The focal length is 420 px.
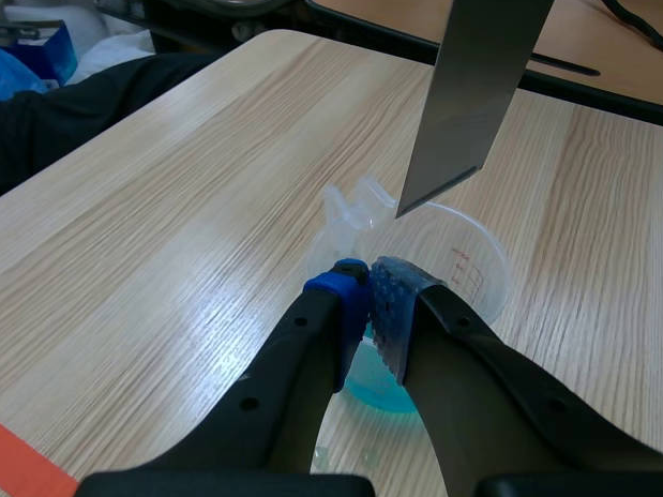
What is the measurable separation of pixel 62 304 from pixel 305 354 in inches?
10.36

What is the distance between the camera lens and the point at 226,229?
326 millimetres

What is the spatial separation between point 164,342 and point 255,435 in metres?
0.224

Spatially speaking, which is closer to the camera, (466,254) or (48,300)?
(466,254)

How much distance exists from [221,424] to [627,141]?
498 mm

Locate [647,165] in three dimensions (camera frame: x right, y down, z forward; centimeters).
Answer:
(30.2, -8.0, 39.7)

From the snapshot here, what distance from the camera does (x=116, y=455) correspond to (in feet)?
0.711

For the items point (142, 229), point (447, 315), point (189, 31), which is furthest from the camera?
point (189, 31)

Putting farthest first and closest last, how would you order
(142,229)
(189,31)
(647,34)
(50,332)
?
(189,31), (647,34), (142,229), (50,332)

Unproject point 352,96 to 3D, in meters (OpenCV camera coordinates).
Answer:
(0.023, -0.165, 0.461)

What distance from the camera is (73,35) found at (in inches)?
70.03

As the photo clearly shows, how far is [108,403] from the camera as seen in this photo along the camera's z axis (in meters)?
0.235

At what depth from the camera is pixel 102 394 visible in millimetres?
238

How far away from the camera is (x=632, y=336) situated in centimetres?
27.1

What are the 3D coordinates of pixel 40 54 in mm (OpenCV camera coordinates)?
(-1091, -729, 1595)

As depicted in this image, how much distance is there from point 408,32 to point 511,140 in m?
0.257

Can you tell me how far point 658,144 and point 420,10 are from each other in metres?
0.381

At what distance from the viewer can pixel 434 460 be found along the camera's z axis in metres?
0.218

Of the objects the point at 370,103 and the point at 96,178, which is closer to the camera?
the point at 96,178

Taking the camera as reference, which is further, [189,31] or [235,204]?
[189,31]

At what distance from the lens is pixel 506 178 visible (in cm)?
37.7

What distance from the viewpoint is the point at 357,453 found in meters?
0.220

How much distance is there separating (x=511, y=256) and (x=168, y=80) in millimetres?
599
